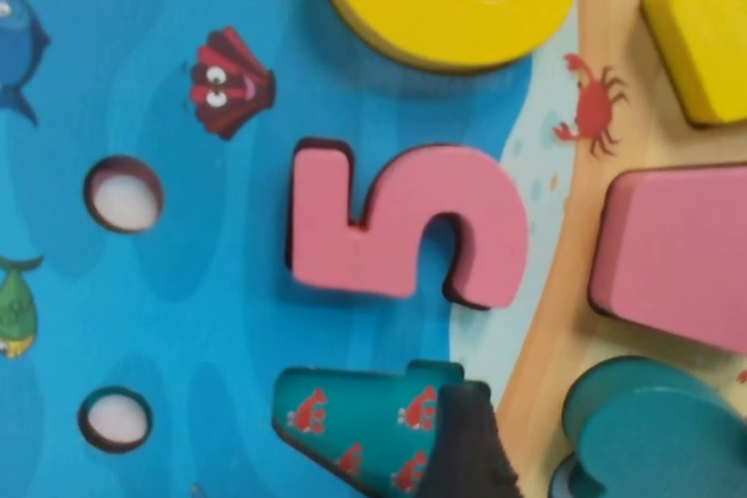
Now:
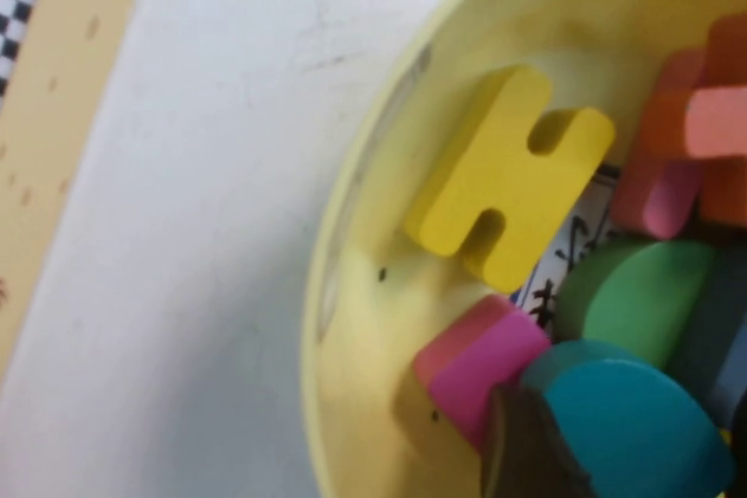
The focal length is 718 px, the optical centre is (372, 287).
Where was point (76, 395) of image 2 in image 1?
out of view
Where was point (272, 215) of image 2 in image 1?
out of view
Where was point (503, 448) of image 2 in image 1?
on the gripper
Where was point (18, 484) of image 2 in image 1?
out of view
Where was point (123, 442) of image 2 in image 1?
out of view
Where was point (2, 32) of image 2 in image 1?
out of view
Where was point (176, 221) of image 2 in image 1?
out of view
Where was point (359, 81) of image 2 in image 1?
out of view
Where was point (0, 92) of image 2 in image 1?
out of view
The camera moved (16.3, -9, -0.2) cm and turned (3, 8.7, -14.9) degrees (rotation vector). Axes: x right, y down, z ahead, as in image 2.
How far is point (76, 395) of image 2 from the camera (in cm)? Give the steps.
In image 1: out of view, so can't triangulate
Depth by eye ≈ 12.9 cm
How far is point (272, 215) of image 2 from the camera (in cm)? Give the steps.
In image 1: out of view, so can't triangulate
Depth by eye ≈ 12.6 cm
